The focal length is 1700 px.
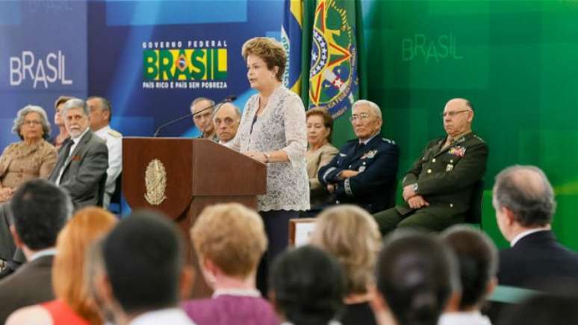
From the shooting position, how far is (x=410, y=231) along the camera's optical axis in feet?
10.8

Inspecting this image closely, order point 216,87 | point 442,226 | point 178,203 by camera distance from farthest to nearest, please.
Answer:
1. point 216,87
2. point 442,226
3. point 178,203

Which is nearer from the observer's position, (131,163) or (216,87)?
(131,163)

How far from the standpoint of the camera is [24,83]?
16062mm

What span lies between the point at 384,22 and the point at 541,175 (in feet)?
23.7

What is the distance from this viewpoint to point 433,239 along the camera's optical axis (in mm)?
3081

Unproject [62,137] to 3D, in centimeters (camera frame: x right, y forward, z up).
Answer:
(-188, 1406, 20)

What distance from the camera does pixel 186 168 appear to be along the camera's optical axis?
824 centimetres

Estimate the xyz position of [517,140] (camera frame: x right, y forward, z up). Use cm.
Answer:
(162, 1208, 15)

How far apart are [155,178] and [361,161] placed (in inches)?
147

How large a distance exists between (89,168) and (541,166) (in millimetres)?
3148

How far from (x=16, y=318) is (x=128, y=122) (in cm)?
1112

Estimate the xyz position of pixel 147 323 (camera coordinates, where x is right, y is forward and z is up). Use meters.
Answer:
(-0.24, 2.93, -0.28)

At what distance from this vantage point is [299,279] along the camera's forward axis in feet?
11.3

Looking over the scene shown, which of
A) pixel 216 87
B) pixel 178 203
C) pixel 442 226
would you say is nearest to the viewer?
pixel 178 203

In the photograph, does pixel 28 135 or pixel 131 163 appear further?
pixel 28 135

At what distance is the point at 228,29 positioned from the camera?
14.6 meters

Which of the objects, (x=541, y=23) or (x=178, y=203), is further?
(x=541, y=23)

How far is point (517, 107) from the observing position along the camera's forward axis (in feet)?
39.7

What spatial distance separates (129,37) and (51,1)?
1.16 meters

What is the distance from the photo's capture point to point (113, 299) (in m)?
3.04

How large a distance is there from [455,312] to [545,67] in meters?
8.43

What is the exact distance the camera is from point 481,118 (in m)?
12.3
